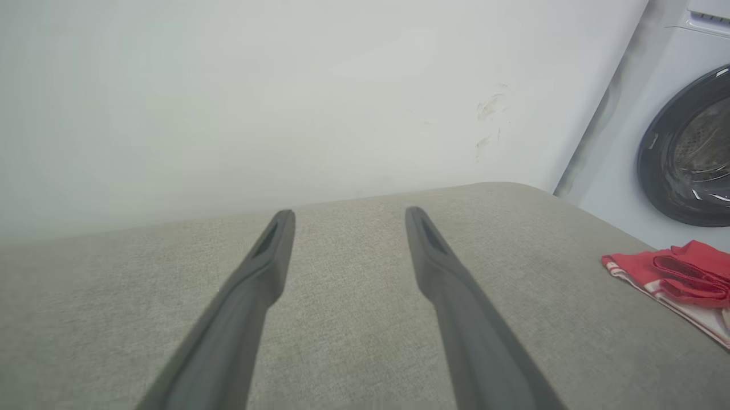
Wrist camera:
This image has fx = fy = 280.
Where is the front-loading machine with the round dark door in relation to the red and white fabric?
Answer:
The machine is behind the red and white fabric, on the right side of the view.
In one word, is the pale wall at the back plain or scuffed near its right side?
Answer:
Scuffed
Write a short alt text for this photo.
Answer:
A robot gripper's two grey fingers reach over a mostly empty grey surface in front of a pale wall.
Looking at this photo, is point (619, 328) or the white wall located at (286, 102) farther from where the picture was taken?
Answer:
white wall located at (286, 102)
